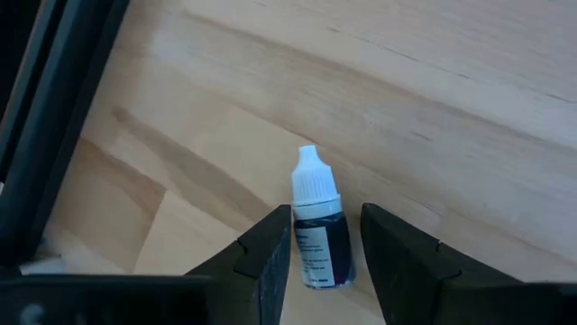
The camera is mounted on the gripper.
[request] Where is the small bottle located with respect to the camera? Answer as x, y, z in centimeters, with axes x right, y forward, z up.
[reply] 1.0, 9.9, -2.2
